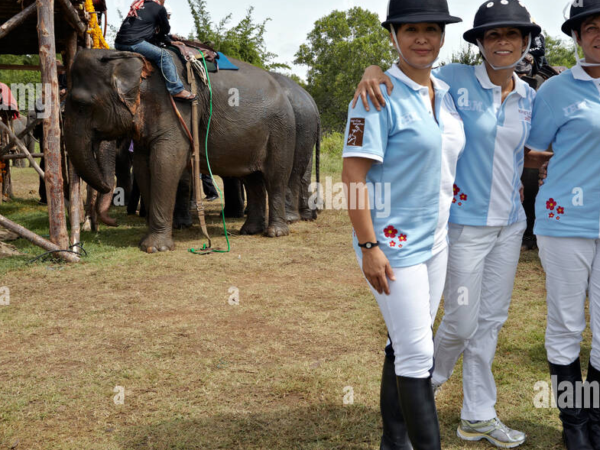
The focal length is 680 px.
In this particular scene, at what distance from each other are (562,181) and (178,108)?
22.6 ft

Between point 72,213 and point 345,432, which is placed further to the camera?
point 72,213

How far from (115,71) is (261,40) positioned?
15658 mm

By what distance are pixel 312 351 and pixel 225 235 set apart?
17.4 feet

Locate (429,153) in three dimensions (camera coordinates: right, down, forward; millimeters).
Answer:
(530, -293, 2758)

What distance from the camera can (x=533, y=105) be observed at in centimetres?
334

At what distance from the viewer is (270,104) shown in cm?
1035

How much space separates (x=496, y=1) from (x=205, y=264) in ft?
19.0

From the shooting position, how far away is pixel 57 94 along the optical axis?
8358 mm

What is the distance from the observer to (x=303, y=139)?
38.0 ft

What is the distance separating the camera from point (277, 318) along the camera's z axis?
19.8 feet

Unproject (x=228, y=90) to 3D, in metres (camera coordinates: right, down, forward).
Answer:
(-1.01, -1.93, 9.95)

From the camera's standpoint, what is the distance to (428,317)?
2841 millimetres

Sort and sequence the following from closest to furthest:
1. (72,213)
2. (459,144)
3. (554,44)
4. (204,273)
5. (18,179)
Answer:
(459,144) < (204,273) < (72,213) < (18,179) < (554,44)

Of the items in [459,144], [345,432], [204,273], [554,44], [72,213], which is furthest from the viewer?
[554,44]

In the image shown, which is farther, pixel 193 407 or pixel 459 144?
pixel 193 407

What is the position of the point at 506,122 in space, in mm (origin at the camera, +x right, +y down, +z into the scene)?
(957, -476, 3114)

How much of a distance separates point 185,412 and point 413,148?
2262 mm

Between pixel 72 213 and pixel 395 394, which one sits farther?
pixel 72 213

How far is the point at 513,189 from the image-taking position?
3168mm

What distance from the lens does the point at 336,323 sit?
585cm

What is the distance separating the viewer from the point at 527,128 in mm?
3189

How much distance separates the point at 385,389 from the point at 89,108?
6825 millimetres
